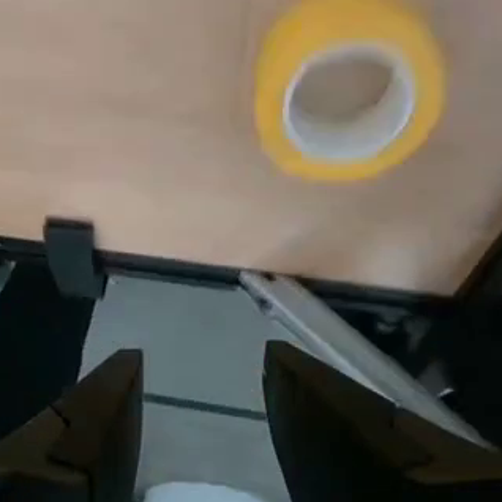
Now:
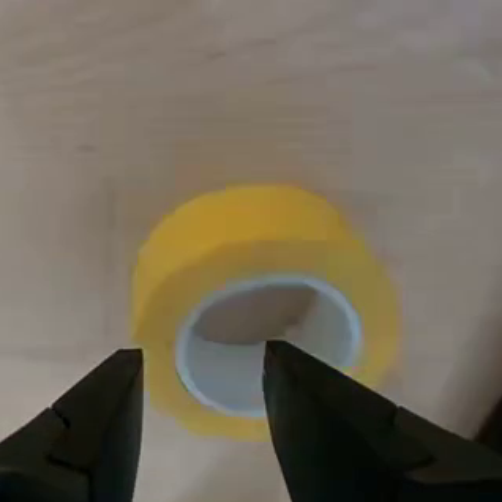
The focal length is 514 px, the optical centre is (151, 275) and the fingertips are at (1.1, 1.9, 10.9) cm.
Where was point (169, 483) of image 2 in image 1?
[264, 241]
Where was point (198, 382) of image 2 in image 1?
[301, 135]
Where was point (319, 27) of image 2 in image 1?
out of view
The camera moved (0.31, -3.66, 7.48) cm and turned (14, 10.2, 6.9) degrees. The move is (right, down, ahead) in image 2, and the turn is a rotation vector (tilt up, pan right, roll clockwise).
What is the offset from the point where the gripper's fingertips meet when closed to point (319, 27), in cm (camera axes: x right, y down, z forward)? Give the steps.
In image 1: out of view, so can't triangulate
Estimated depth ≈ 10.0 cm
Right of the camera = (x - centre x) × depth / focal length = (319 - 151) × 10.0 / 514 = 3.3 cm
Down from the camera = (y - centre y) × depth / focal length = (27 - 275) × 10.0 / 514 = -4.8 cm
Offset = (right, down, depth) - fingertips = (3.3, -4.8, 10.0) - (1.1, 1.9, 10.9) = (2.2, -6.7, -0.9) cm
Would the fingertips close on that exact spot? no
